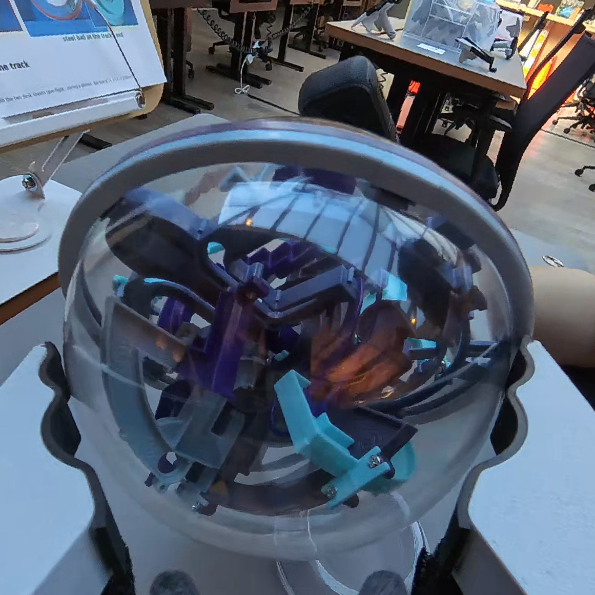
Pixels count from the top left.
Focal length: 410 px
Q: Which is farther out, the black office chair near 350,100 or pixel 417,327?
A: The more distant is the black office chair near 350,100.
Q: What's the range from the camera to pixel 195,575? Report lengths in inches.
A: Looks like 8.8 inches.
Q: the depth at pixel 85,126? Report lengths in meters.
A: 0.375 meters from the camera.
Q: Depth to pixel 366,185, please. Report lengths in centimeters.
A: It's about 10.4 centimeters away.
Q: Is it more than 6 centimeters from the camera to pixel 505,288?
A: Yep
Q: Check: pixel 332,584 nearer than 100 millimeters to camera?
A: Nope
